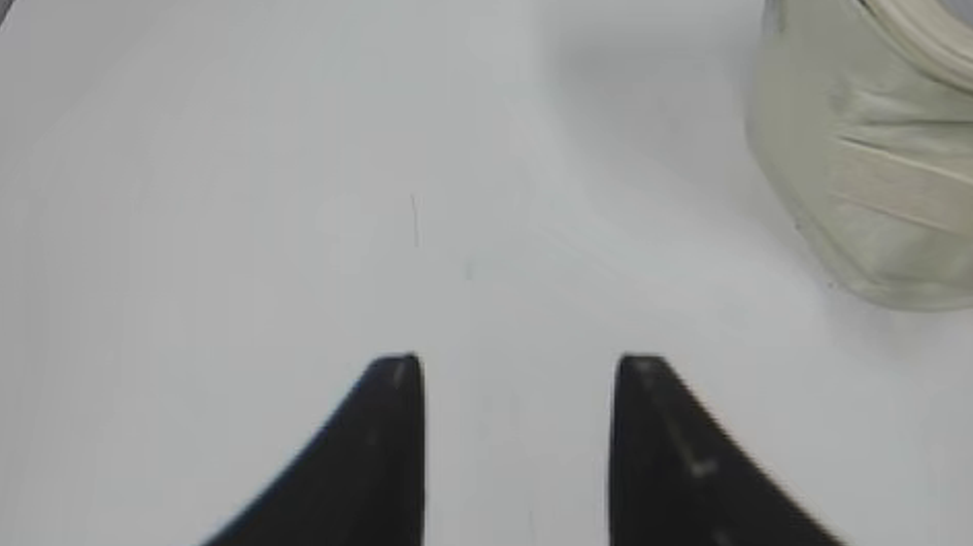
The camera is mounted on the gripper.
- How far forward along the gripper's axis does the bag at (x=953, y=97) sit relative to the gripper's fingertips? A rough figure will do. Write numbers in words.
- ten inches
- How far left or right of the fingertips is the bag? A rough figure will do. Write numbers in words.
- six inches right
